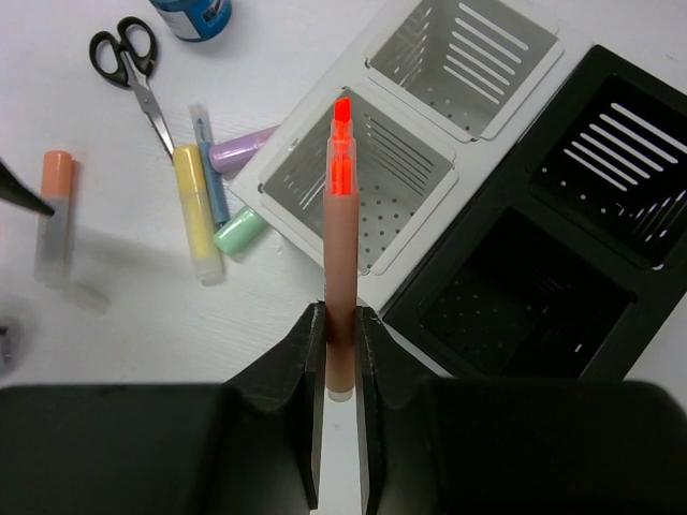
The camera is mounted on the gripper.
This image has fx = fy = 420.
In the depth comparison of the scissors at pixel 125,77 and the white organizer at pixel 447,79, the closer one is the white organizer.
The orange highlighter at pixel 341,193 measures eleven millimetres across.
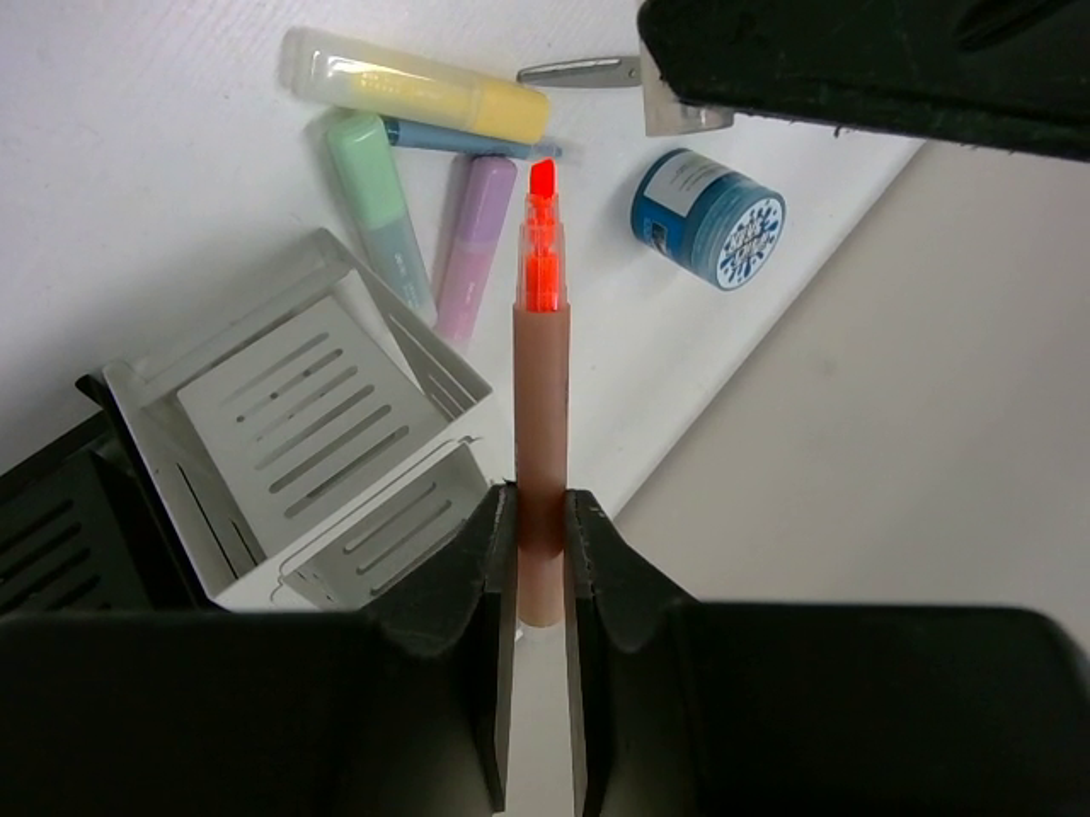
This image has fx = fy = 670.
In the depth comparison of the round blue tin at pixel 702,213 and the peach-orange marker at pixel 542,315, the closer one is the peach-orange marker.
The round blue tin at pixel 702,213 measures sixty millimetres across.
